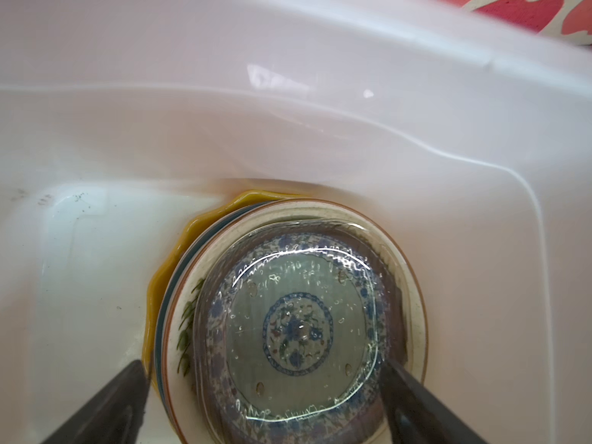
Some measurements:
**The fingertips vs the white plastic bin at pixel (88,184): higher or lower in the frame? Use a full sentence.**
The fingertips are lower in the frame.

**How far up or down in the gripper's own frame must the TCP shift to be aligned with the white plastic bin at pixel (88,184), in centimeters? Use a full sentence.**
For the arm to point straight at the white plastic bin at pixel (88,184), its up/down shift in the end effector's frame is 2.6 cm up.

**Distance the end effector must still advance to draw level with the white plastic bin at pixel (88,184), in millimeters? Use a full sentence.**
The forward offset of the white plastic bin at pixel (88,184) from the gripper's fingertips along the gripper's axis is 128 mm.

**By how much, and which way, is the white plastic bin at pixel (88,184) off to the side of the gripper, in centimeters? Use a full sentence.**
The horizontal offset in the image from the tool tip to the white plastic bin at pixel (88,184) is 13.0 cm left.

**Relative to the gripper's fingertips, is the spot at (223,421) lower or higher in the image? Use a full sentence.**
In the image, the spot at (223,421) appears lower than the gripper's fingertips.

